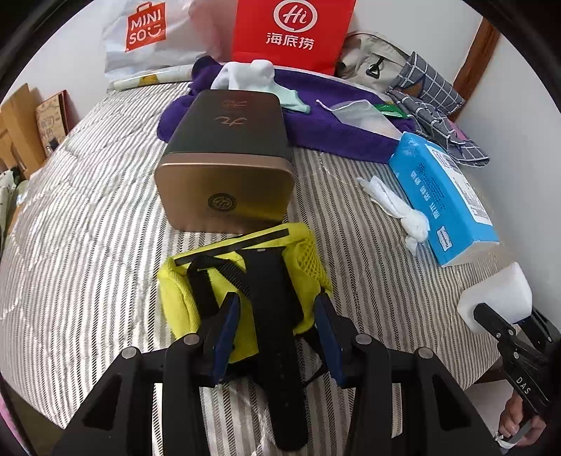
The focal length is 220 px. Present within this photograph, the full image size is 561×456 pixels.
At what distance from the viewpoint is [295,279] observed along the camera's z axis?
0.124 metres

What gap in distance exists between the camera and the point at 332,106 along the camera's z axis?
0.274 m

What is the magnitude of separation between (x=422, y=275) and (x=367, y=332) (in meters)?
0.087

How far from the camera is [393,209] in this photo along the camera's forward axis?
7.52 inches

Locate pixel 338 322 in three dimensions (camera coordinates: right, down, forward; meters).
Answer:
(0.026, 0.034, 0.087)

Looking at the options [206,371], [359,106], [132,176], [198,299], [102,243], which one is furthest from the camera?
[359,106]

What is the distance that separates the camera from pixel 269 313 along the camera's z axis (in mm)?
110

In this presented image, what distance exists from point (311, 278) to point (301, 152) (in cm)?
15.5

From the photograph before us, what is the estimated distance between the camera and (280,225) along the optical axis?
0.142 meters

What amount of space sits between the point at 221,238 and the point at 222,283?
4.2 cm

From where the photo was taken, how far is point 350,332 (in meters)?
0.081

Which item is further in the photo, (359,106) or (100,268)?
(359,106)

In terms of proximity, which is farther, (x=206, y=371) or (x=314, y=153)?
(x=314, y=153)

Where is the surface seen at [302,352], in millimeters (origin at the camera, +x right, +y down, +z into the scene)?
(16, 69, 124)

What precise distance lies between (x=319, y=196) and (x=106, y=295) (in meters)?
0.196

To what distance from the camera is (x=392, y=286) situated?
0.160 m

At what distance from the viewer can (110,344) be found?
100 mm

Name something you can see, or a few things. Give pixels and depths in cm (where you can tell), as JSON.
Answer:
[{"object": "striped bed", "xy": [88, 210]}, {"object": "yellow pouch", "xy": [245, 281], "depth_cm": 12.1}]
